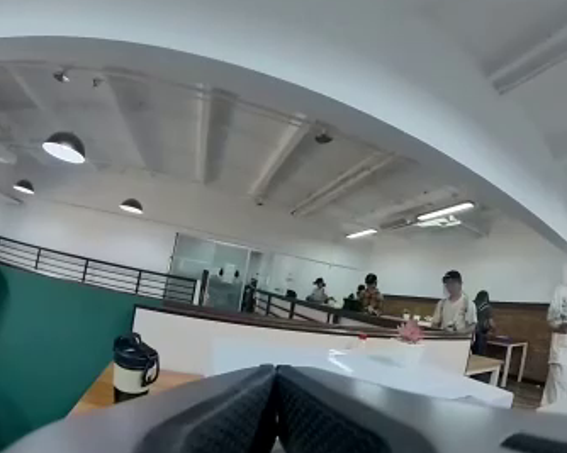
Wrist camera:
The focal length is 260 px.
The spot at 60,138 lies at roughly 6.7 ft from the camera.
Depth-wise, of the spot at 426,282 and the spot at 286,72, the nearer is the spot at 286,72.
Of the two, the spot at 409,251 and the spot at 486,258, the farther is the spot at 409,251.
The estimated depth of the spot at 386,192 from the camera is 15.0 ft.
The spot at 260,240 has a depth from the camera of 17.2 ft.
